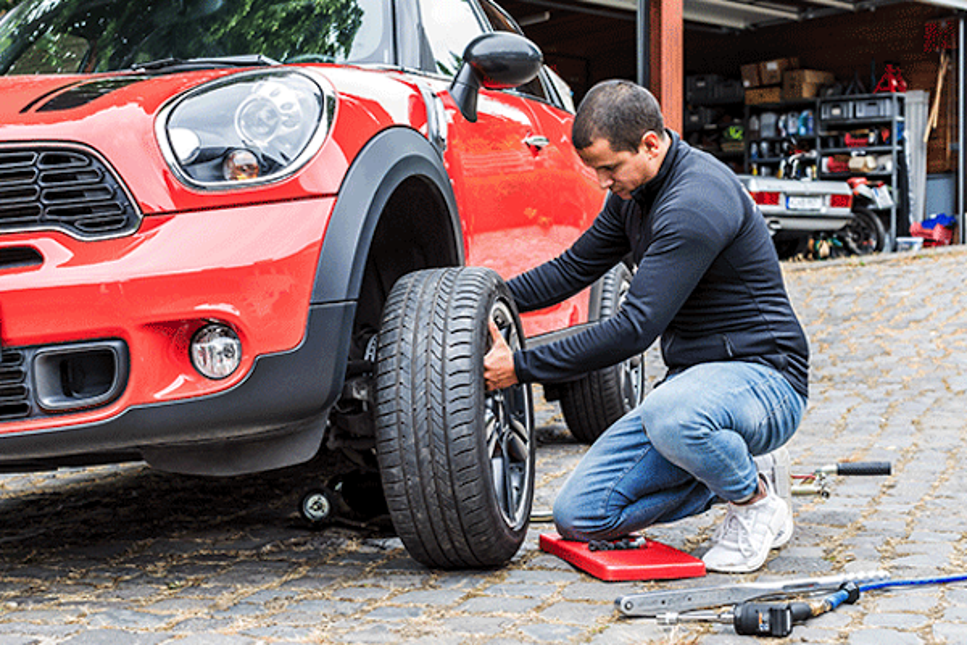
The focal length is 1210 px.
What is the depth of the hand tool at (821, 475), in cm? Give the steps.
Opposite edges: (791, 490), (891, 465)
Physical span across the view ≈ 31.8 cm
Apparent span = √((891 - 791)² + (490 - 465)²) = 103 px
Distance from the camera = focal length · physical span / apparent span = 1210 · 31.8 / 103 = 373.6 cm
